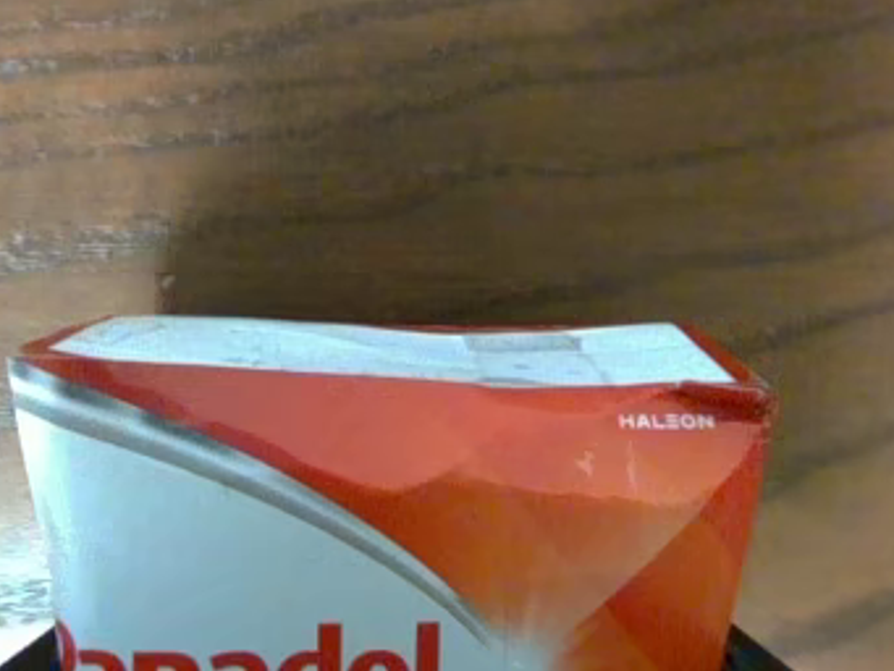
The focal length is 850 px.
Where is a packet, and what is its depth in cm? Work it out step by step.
Pixel: (397, 528)
Opposite edges: (53, 577), (735, 577)
Span in pixels = 735 - 53 = 682 px
Physical span ≈ 5.9 cm
Distance from the camera = focal length × physical span / span in pixels = 850 × 5.9 / 682 = 7.4 cm
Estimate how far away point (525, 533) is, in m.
0.07
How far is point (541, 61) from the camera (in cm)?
11.3
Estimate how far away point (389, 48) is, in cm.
11.2
